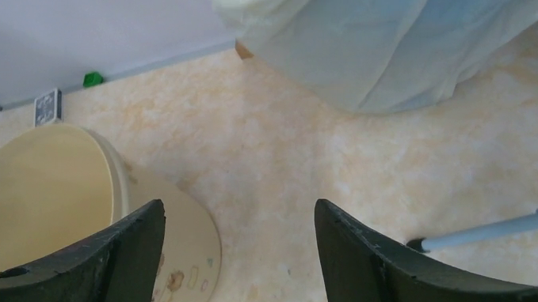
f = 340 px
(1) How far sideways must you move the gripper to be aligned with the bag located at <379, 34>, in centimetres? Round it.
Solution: 9 centimetres right
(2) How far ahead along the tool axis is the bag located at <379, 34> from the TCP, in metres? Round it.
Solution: Approx. 0.12 metres
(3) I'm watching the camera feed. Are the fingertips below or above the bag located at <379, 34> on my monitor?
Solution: Below
